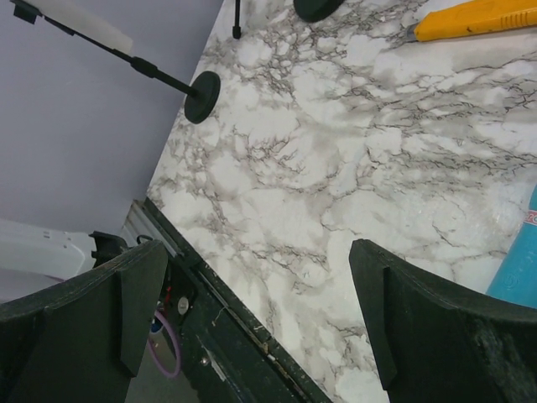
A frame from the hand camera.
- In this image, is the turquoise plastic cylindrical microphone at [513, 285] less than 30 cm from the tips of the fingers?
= Yep.
